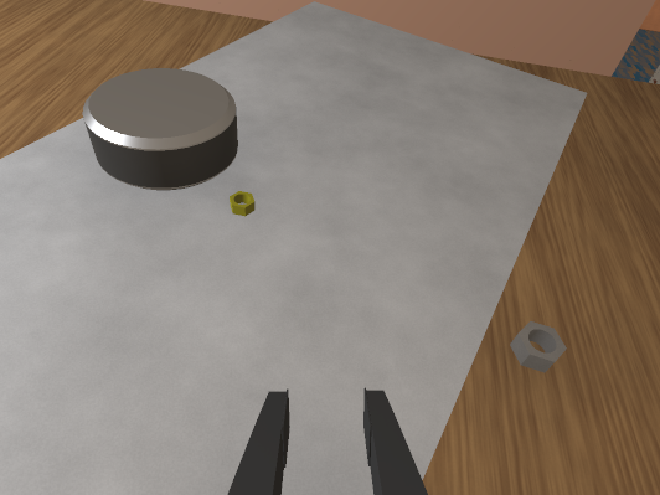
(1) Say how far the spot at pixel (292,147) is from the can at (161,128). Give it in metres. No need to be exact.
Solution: 0.09 metres
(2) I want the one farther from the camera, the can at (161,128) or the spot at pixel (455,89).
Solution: The spot at pixel (455,89)
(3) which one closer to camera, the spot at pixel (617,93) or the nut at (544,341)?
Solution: The nut at (544,341)
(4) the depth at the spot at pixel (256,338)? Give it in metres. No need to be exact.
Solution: 0.21 metres
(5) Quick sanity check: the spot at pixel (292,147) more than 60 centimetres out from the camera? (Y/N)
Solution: N
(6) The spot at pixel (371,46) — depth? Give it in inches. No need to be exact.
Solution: 17 inches
